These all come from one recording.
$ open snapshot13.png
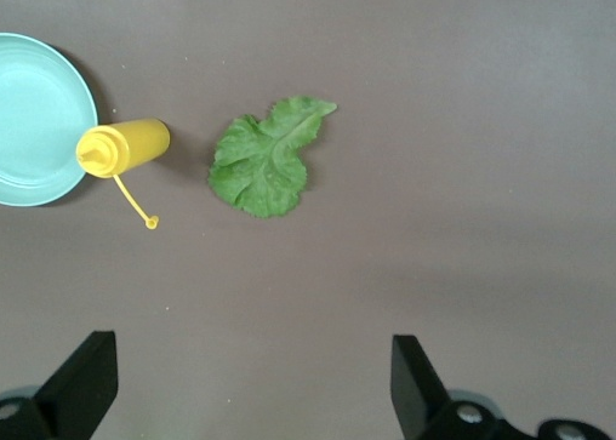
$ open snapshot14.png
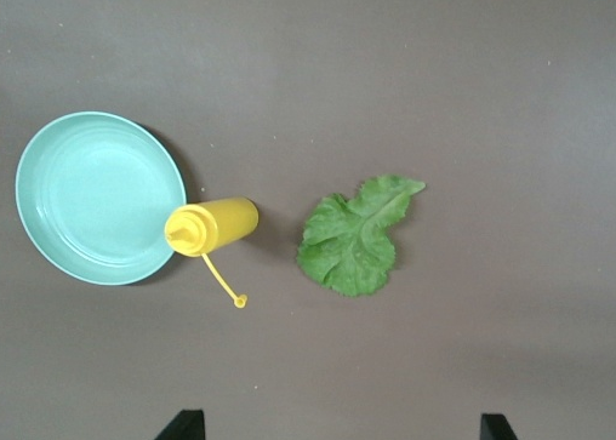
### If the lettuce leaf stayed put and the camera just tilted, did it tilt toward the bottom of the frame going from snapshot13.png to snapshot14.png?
No.

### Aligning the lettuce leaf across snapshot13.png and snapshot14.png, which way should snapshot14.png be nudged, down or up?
Up.

